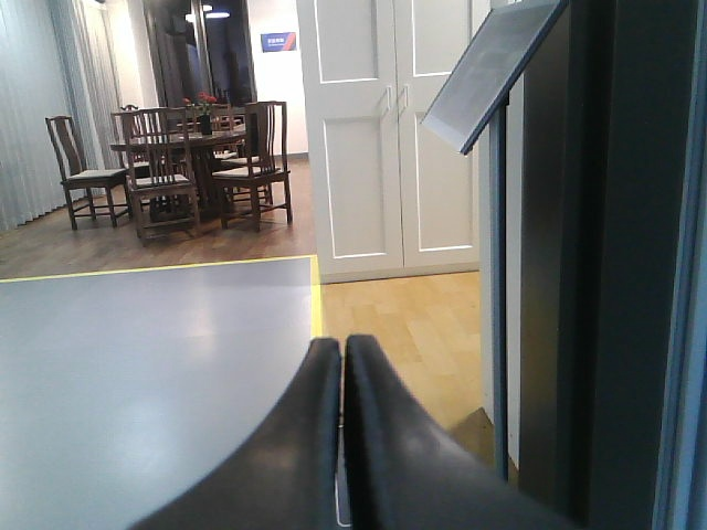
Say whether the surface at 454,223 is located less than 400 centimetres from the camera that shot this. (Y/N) Y
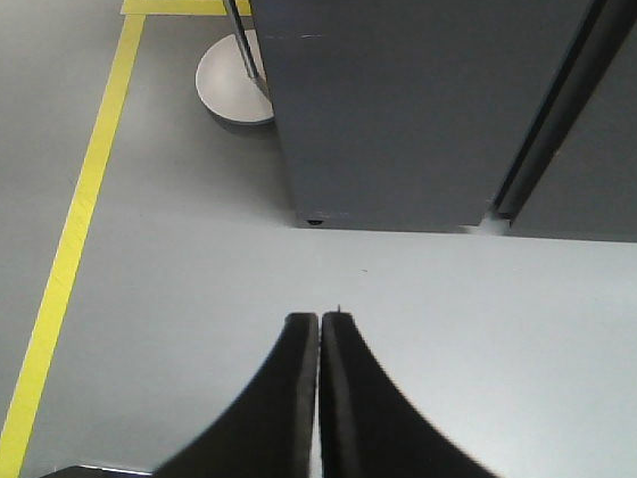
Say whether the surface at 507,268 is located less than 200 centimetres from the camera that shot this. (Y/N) Y
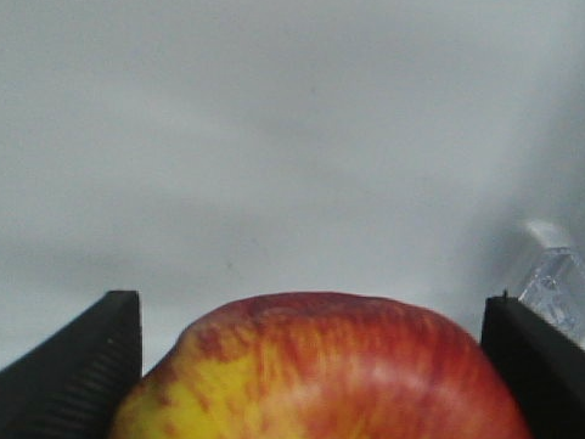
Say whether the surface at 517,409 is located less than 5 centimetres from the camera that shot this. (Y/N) N
